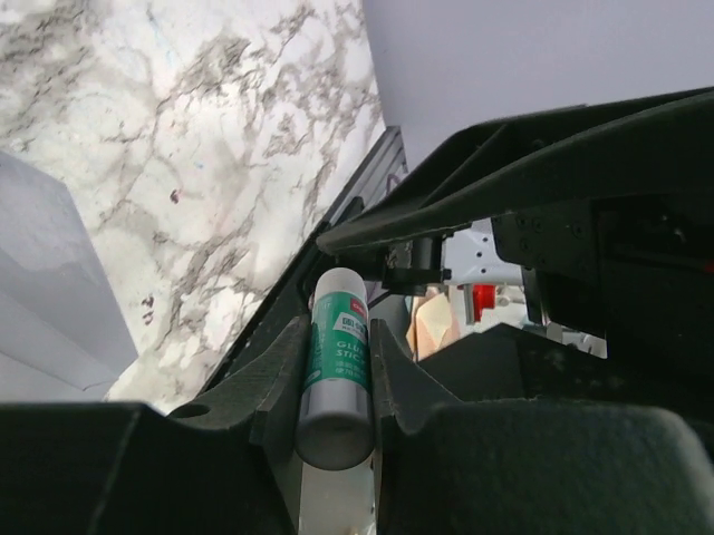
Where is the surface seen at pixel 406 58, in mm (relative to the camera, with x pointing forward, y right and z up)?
(669, 71, 330)

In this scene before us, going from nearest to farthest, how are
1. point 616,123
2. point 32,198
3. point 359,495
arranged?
1. point 616,123
2. point 32,198
3. point 359,495

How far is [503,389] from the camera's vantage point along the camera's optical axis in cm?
15.7

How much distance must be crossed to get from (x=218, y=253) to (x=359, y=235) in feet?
0.836

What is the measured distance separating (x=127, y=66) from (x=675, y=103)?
0.303 m

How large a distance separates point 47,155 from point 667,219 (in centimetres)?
29.1

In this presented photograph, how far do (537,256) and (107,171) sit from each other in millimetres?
256

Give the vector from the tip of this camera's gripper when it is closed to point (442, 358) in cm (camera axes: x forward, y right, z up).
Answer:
(3.5, 4.1, -1.7)

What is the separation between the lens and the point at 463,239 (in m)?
0.485

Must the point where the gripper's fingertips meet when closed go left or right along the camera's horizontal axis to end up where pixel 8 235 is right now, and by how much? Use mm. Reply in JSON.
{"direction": "left", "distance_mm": 168}

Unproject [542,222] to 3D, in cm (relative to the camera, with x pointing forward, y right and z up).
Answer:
(16.8, 7.0, 2.0)

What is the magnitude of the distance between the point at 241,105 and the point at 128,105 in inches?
4.75

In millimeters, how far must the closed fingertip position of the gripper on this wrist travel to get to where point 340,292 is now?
12

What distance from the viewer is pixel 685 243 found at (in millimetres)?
131

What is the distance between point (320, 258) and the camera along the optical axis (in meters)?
0.524

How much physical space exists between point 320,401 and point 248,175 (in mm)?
335

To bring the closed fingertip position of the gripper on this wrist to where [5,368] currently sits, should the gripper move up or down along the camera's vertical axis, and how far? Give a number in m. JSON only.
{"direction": "down", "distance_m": 0.030}

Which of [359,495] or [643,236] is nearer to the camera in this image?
[643,236]

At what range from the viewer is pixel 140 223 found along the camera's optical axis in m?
0.296

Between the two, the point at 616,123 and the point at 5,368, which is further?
the point at 5,368

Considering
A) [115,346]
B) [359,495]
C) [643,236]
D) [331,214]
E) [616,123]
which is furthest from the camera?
[359,495]

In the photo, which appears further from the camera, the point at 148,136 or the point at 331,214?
the point at 331,214

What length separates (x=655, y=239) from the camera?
0.451 ft

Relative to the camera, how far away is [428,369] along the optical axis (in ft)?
0.586

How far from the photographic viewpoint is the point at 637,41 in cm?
56.1

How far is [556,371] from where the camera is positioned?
0.159 m

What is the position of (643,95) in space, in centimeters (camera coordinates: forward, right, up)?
(59.9, 39.1, 24.6)
